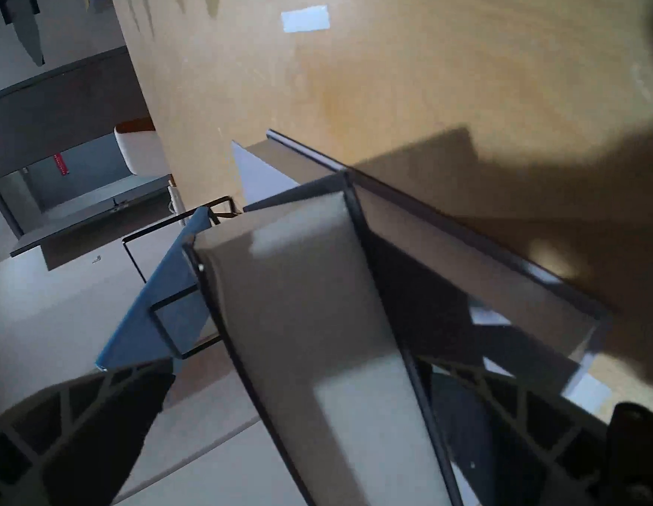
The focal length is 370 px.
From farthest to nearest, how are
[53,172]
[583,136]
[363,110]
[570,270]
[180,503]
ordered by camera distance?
1. [53,172]
2. [180,503]
3. [363,110]
4. [570,270]
5. [583,136]

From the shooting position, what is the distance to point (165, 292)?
370mm

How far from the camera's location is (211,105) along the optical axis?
365mm

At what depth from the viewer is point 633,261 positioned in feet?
0.330

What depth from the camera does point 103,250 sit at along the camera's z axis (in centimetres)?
318.1

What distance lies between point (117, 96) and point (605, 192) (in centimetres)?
434.9

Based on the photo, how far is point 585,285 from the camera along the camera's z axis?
0.118m

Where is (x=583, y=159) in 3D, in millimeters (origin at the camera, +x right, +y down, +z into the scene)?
(76, -28, 103)

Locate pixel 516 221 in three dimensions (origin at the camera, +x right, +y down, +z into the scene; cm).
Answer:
(6.9, -1.2, 13.2)

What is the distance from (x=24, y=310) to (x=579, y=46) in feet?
11.891

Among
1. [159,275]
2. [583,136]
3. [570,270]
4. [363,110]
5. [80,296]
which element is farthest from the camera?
[80,296]

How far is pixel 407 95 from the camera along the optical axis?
0.488 ft

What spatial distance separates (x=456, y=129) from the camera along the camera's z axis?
13.7 centimetres

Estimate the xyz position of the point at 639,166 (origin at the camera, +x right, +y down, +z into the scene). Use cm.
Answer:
(8.5, -2.4, 8.9)

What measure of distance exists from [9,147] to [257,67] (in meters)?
4.254

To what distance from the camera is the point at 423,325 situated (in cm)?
15.5

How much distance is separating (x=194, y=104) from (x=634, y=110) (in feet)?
1.419

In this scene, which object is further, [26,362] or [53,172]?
[53,172]

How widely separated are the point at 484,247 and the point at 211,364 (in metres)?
1.978

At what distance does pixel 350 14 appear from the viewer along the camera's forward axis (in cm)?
15.4

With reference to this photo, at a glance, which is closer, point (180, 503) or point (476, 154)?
point (476, 154)

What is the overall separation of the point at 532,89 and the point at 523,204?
0.128 ft

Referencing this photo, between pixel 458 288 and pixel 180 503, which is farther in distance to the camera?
pixel 180 503
